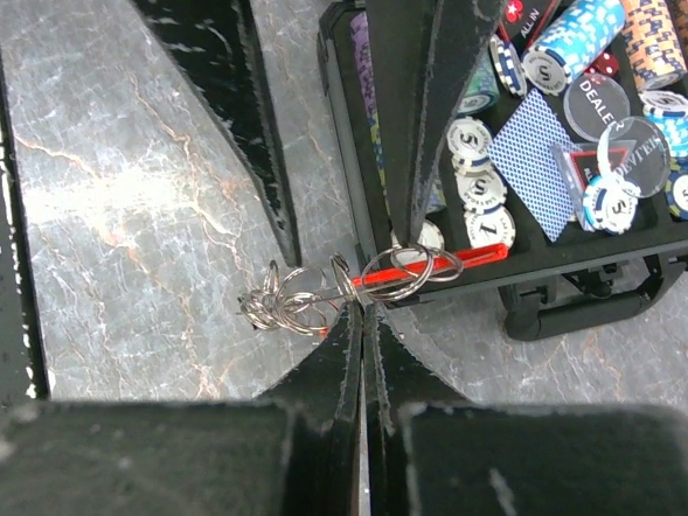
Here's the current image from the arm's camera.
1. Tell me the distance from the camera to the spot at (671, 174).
Roughly 353 mm from the viewpoint.
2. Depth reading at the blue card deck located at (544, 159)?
It's about 335 mm away.
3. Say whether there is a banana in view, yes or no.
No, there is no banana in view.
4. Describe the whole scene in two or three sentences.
Dark gripper fingers reach over a grey, veined stone-like surface, close to a bunch of metal rings and a thin red item. Beside them is an open black case holding poker chips in several colours, blue-patterned playing cards, red dice and clear discs, including one marked DEALER. The case has a black handle on its side.
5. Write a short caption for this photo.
A gripper hovers by a bunch of metal rings next to an open poker set.
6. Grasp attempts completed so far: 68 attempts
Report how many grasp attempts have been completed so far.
68 attempts
